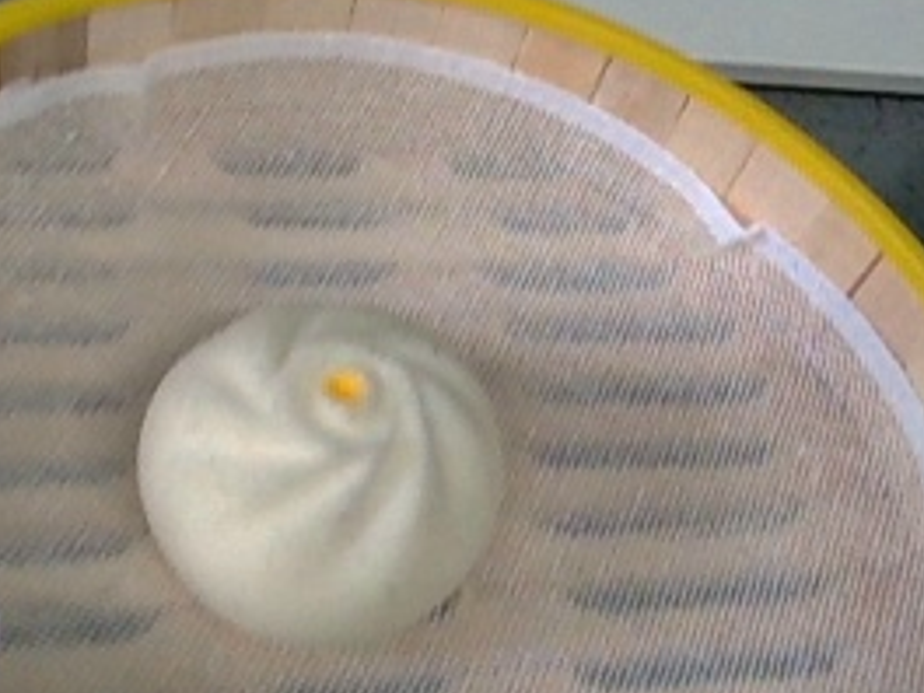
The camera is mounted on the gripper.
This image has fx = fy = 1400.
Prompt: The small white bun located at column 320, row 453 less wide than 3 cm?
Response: No.

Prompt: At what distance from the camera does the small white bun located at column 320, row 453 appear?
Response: Roughly 20.2 cm.

